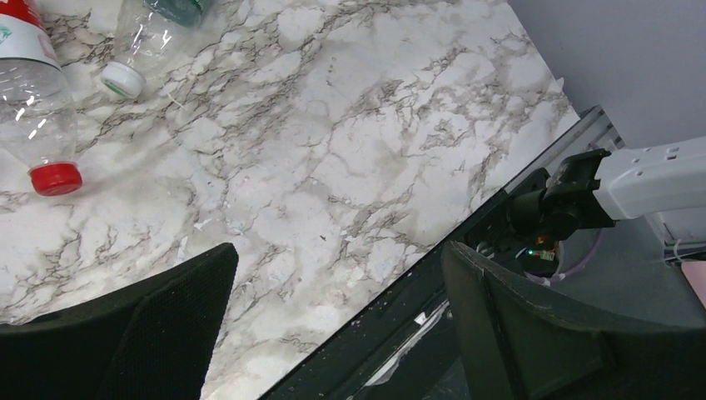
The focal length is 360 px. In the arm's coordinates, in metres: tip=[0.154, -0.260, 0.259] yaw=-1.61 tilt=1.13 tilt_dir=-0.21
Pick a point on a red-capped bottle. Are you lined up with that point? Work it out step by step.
Red-capped bottle: pixel (37, 92)
Spot straight below the gripper: (261, 272)
Offset right in the image ≈ -0.196 m
Offset up in the image ≈ 0.139 m
Image right, in the arm's axes = (cos(yaw), sin(yaw)) = (cos(-1.61), sin(-1.61)) = (-0.039, -0.999)
Image up, in the arm's axes = (-sin(yaw), cos(yaw)) = (0.999, -0.039)
Move = offset right · image right + offset up · image up = -0.196 · (-0.039, -0.999) + 0.139 · (0.999, -0.039) = (0.147, 0.190) m
Target = tip + move = (0.154, -0.260) + (0.147, 0.190) = (0.301, -0.070) m
Distance to move = √(0.147² + 0.190²) = 0.240 m
Lined up (within 0.02 m)? 0.240 ≥ 0.02, so no
